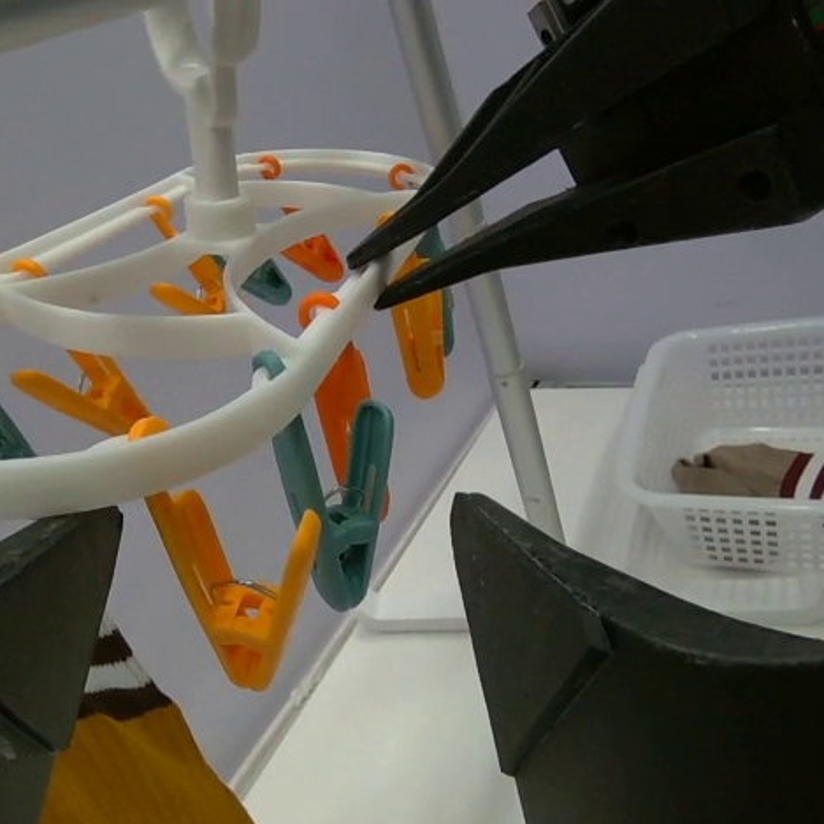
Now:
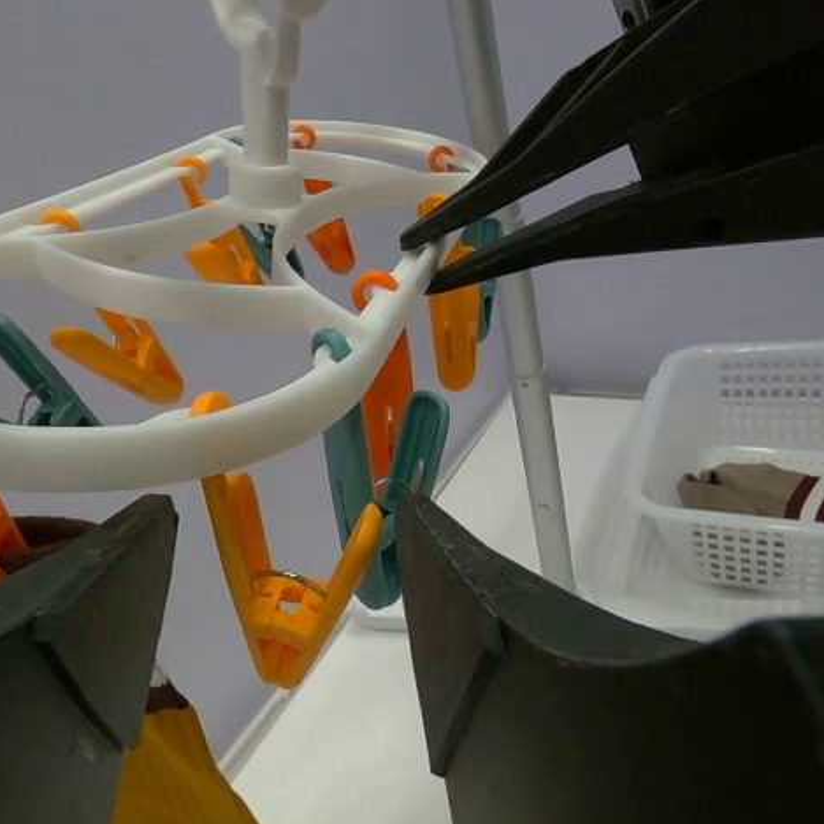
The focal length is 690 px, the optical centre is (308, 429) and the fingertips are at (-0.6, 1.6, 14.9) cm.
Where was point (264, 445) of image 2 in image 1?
[201, 463]
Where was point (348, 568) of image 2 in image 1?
[290, 571]
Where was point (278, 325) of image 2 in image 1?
[224, 352]
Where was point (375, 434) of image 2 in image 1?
[334, 446]
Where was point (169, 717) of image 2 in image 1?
[155, 719]
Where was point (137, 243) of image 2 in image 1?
[99, 283]
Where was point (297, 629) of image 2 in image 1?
[255, 633]
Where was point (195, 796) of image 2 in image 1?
[184, 796]
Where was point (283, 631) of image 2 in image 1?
[243, 636]
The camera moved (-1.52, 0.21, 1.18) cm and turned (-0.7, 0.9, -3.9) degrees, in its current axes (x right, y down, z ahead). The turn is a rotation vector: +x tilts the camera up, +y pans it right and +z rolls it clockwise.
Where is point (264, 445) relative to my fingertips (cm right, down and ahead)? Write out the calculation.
Match in image 1: (201, 463)
Lens distortion: small
Corrected for the turn = (201, 463) rotated by (0.7, -0.9, 3.9) degrees = (188, 447)
Parallax in x = 188 - 264 = -76 px
Pixels from centre = 188 - 308 = -120 px
Depth = (focal length · move right - pixels from centre · move ahead) / parallax = (690 · (-1.52) - (-120) · 1.18) / (-76) = (-1048.8 - (-141.6)) / (-76) = -907.2 / (-76) = 11.9 cm
Right of the camera = (x - centre x) · depth / focal length = (264 - 308) · 11.9 / 690 = -0.8 cm
Down from the camera = (y - centre y) · depth / focal length = (445 - 429) · 11.9 / 690 = 0.3 cm
From the fingertips = (right, down, depth) - fingertips = (-0.8, 0.3, 11.9) - (-0.6, 1.6, 14.9) = (-0.2, -1.3, -3.0) cm
Between the fingers? no
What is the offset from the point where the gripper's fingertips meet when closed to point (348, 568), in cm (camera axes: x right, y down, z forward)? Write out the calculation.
Match in image 1: (290, 571)
Lens distortion: small
Corrected for the turn = (290, 571) rotated by (0.7, -0.9, 3.9) degrees = (270, 560)
Parallax in x = 270 - 348 = -78 px
Pixels from centre = 270 - 308 = -38 px
Depth = (focal length · move right - pixels from centre · move ahead) / parallax = (690 · (-1.52) - (-38) · 1.18) / (-78) = (-1048.8 - (-44.84)) / (-78) = -1003.96 / (-78) = 12.9 cm
Right of the camera = (x - centre x) · depth / focal length = (348 - 308) · 12.9 / 690 = 0.7 cm
Down from the camera = (y - centre y) · depth / focal length = (568 - 429) · 12.9 / 690 = 2.6 cm
From the fingertips = (right, down, depth) - fingertips = (0.7, 2.6, 12.9) - (-0.6, 1.6, 14.9) = (1.3, 1.0, -2.0) cm
Between the fingers? yes
